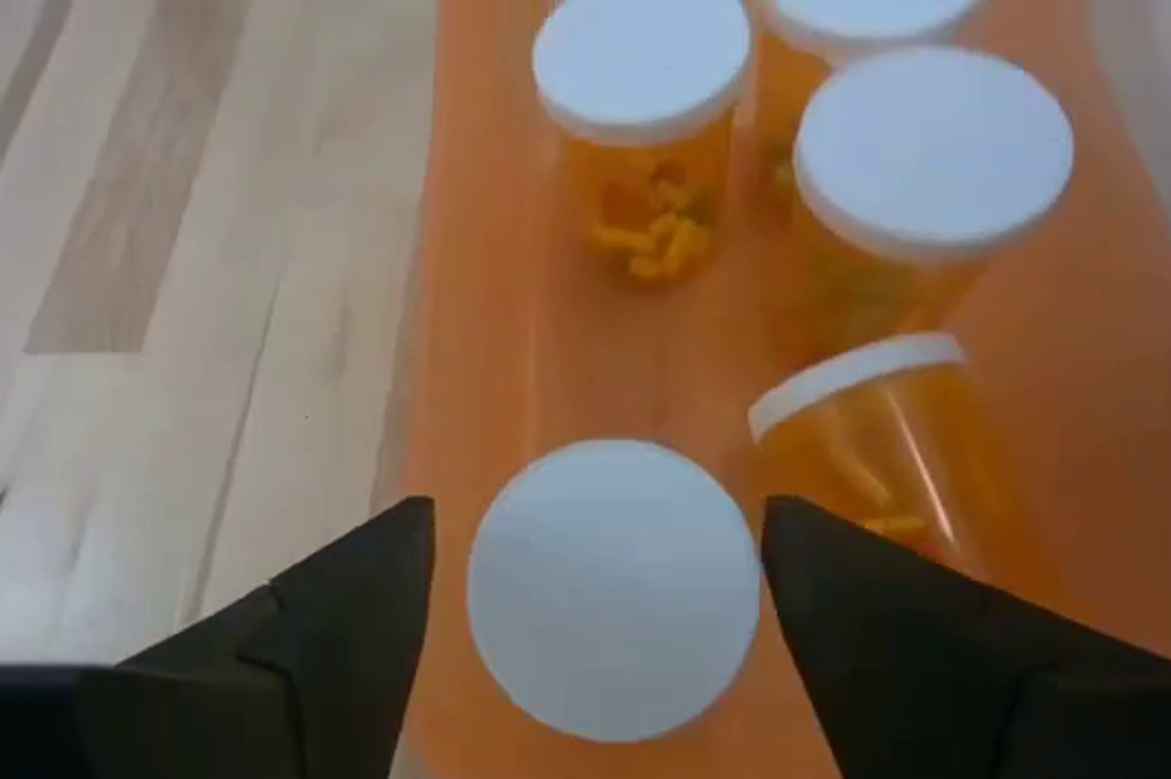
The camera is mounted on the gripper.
Input: For my lab report, what is the width of the white cap at (615, 564)?
Options: 5 centimeters | 4 centimeters
Output: 4 centimeters
Input: What's the camera's distance to the white cap at (615, 564)?
Options: 9 centimeters | 15 centimeters | 6 centimeters | 25 centimeters
Output: 9 centimeters
Input: Guess how far the pill bottle at (934, 146) is from the lens.
Options: 3 centimeters | 13 centimeters | 7 centimeters
Output: 13 centimeters
